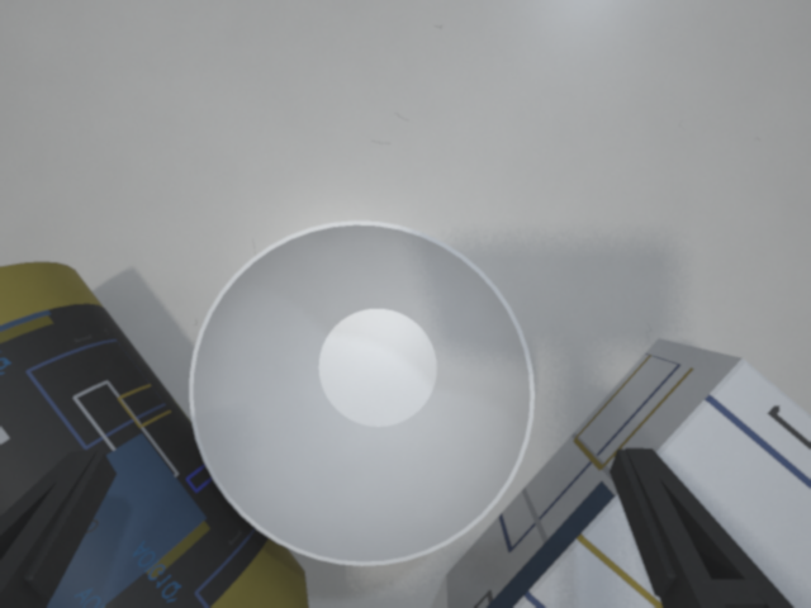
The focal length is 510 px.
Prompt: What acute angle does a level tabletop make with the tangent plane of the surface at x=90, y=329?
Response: 83°

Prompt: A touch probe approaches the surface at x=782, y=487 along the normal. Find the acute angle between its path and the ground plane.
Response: 90°

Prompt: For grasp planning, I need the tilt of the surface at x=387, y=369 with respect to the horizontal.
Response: 0°

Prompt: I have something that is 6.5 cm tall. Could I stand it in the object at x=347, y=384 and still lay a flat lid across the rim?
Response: No

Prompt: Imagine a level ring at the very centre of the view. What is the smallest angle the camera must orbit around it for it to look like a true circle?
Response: 4°

